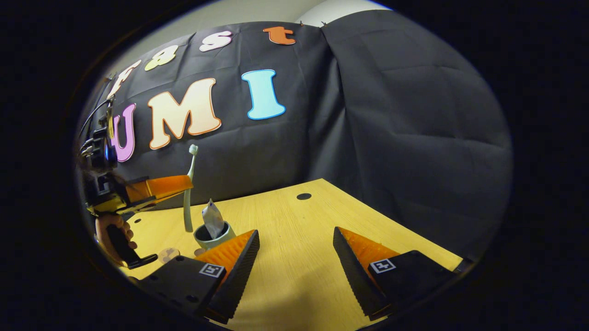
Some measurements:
Between the tabletop at (294, 248) and the cup at (209, 237), the distance is 17 cm.
From where the picture was taken, point (326, 221) is about 34 cm away.
The distance separating point (326, 221) and point (235, 108) is roughly 58 cm.
Looking through the camera, the tabletop at (294, 248) is about 26 cm away.
The cup at (209, 237) appears at a camera distance of 22 cm.
In camera coordinates, point (235, 108) has a depth of 54 cm.
The distance from the camera to point (218, 255) is 9 cm.
